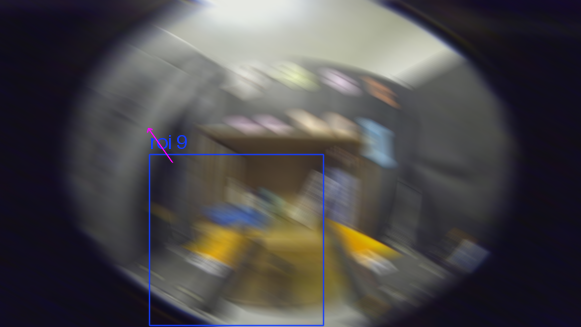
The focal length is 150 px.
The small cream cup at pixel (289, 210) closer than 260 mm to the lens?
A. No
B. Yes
A
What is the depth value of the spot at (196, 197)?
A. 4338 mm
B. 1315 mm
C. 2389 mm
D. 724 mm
D
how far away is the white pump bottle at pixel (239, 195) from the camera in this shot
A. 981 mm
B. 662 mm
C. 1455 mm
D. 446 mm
B
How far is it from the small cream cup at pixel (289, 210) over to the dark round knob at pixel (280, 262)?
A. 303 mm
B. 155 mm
A
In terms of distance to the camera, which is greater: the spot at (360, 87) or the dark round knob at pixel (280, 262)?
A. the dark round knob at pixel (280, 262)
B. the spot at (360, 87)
B
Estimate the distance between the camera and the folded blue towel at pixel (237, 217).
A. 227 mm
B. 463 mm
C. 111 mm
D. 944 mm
B
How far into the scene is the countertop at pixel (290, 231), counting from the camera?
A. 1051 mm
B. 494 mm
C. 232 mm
B
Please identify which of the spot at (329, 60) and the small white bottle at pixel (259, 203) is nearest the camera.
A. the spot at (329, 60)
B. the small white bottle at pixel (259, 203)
B
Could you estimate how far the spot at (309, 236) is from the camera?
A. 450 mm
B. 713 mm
A
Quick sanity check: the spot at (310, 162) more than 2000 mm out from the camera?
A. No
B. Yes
A
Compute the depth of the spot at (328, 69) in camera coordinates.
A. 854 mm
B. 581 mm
A
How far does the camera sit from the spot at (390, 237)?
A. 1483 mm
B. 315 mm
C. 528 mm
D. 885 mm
D
